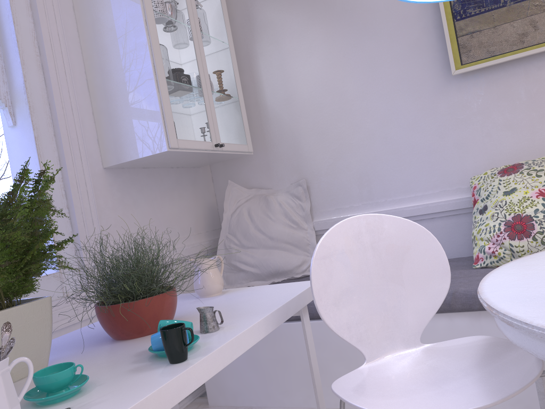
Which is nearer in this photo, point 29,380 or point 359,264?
point 29,380

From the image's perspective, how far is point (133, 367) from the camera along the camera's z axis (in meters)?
1.05

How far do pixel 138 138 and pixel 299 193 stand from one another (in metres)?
1.05

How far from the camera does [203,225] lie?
2.90m

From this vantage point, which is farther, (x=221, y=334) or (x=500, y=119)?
(x=500, y=119)

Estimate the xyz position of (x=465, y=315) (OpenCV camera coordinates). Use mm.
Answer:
(735, 423, 1797)

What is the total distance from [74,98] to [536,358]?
2.01 meters

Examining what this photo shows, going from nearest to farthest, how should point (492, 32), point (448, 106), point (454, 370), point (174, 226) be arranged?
point (454, 370)
point (492, 32)
point (448, 106)
point (174, 226)

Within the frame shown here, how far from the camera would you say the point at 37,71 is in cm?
203

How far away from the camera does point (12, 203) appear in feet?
3.79

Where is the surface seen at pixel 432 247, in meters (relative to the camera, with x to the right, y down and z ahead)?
(0.47, 0.13, 1.39)

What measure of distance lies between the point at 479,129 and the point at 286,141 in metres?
1.07

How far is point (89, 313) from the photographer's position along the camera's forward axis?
201cm

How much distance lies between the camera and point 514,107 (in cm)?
233

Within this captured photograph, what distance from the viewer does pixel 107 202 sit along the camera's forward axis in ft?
7.30

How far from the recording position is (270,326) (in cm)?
132

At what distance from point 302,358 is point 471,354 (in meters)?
0.98

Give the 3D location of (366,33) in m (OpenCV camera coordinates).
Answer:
(0.52, -0.94, 2.60)

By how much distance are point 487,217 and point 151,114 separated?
1.55m

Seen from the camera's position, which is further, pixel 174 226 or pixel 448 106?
pixel 174 226

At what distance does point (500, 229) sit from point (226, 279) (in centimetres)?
148

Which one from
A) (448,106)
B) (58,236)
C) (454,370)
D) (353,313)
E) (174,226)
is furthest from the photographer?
(174,226)

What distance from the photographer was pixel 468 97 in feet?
7.93
